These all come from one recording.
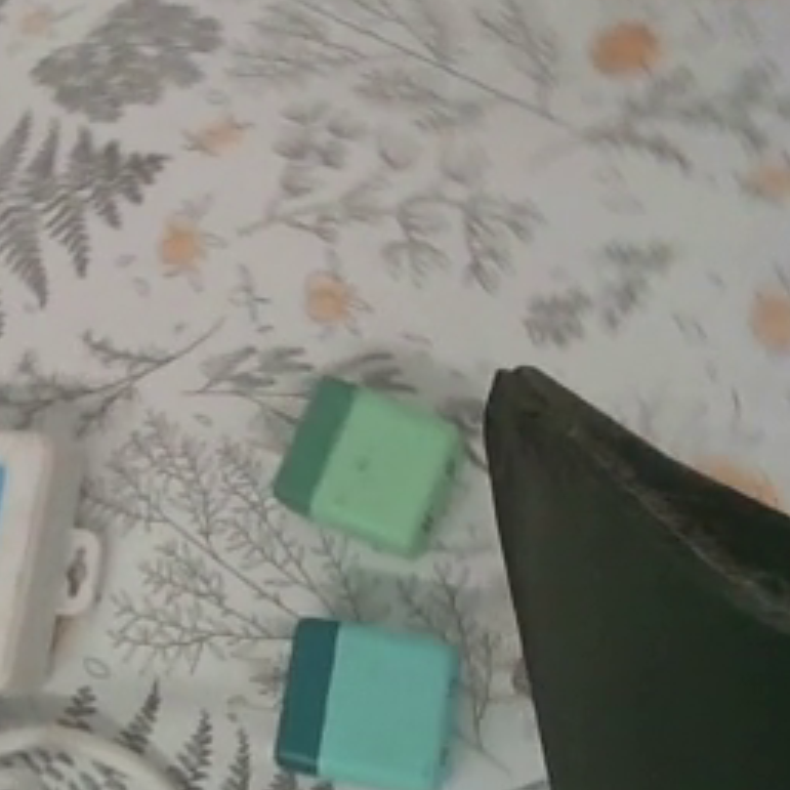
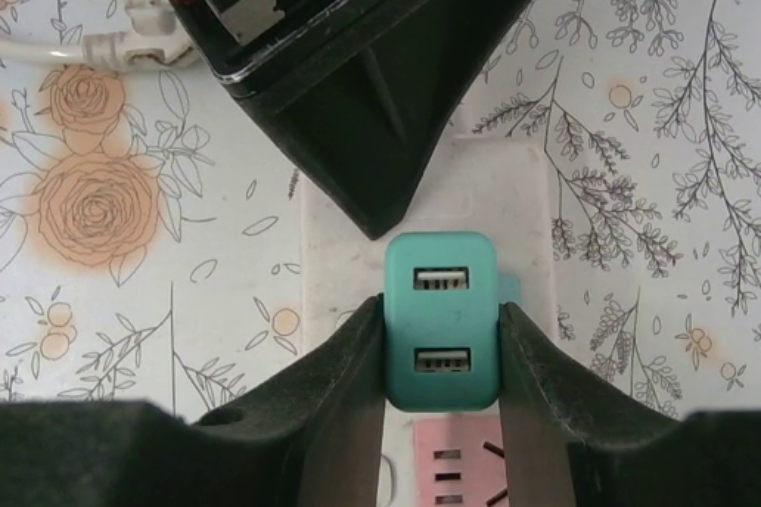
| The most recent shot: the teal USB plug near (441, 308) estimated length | 4 cm |
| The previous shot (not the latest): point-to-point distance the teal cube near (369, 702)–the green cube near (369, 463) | 7 cm |
